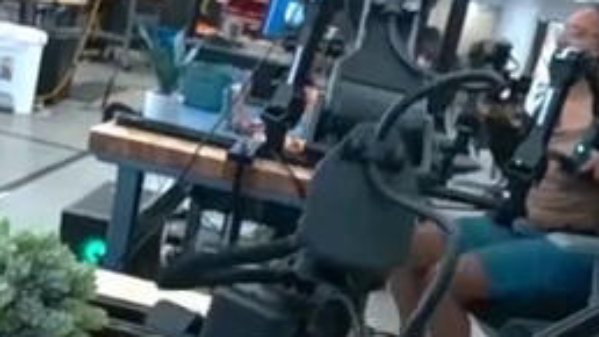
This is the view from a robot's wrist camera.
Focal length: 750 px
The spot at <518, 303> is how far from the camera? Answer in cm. 212.4 cm
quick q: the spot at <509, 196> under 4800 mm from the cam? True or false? true
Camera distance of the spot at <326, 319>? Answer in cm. 42.7 cm
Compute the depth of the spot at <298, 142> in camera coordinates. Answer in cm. 192.3 cm
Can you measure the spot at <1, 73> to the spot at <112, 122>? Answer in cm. 368.4 cm
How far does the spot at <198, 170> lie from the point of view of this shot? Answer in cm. 182.1 cm
